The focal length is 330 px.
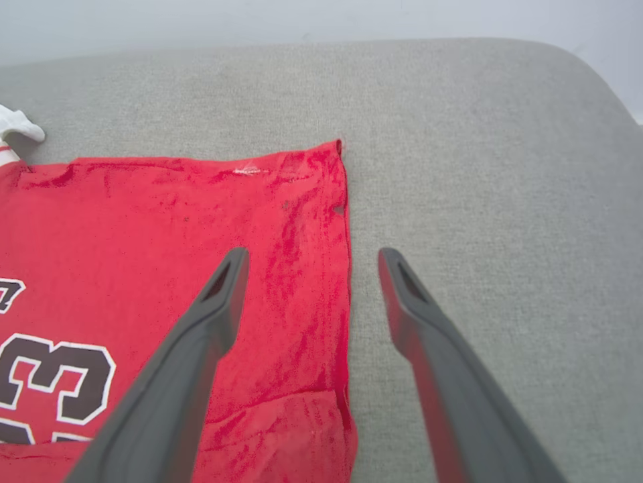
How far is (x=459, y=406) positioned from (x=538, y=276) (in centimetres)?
18.9

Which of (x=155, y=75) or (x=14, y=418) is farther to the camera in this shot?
(x=155, y=75)

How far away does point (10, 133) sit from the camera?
28.9cm

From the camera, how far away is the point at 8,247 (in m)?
0.225

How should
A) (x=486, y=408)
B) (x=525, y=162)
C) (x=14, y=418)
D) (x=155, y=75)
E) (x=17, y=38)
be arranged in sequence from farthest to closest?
(x=17, y=38), (x=155, y=75), (x=525, y=162), (x=14, y=418), (x=486, y=408)

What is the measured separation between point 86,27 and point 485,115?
629 mm

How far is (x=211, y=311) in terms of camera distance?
0.254 ft

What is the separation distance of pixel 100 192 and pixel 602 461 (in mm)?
365

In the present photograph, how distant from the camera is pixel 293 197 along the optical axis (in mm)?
236

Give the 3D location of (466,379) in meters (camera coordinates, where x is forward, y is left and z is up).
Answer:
(0.068, -0.030, -0.028)

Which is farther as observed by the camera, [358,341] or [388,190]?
[388,190]

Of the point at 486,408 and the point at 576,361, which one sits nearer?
the point at 486,408

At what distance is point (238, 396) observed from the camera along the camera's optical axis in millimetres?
181

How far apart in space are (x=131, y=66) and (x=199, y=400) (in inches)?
16.56

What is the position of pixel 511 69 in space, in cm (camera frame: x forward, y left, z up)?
(32.9, -19.1, 17.3)

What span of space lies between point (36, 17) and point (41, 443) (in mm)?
658

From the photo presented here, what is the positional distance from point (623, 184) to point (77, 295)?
0.408 metres

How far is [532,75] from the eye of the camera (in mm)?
324

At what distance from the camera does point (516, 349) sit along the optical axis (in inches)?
7.63

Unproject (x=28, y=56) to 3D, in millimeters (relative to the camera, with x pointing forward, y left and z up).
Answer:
(541, 528, 333)

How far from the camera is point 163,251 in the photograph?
221 millimetres

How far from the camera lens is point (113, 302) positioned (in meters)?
0.204

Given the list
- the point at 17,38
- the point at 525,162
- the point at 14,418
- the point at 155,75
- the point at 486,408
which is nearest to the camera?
the point at 486,408
